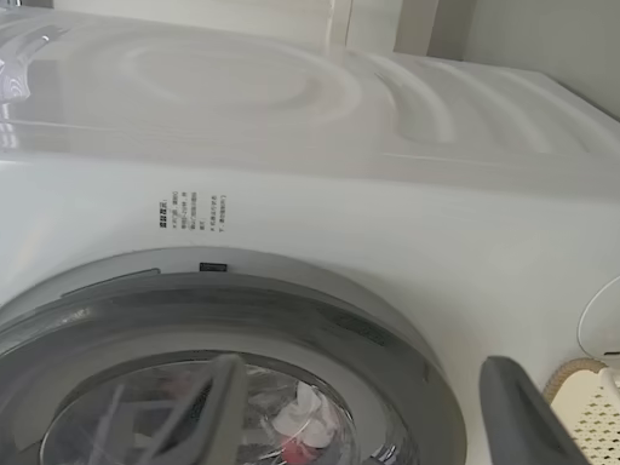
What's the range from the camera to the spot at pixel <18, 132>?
The camera is 41.7 centimeters from the spot at pixel <18, 132>.
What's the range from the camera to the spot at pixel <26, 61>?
The camera is 53.3 centimeters from the spot at pixel <26, 61>.
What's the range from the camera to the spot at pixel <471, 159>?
The camera is 46.0 centimeters from the spot at pixel <471, 159>.
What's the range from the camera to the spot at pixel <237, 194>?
The camera is 41.8 centimeters from the spot at pixel <237, 194>.
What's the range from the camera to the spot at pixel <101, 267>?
The camera is 43.0 centimeters from the spot at pixel <101, 267>.
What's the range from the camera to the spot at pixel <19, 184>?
The camera is 40.5 centimeters from the spot at pixel <19, 184>.
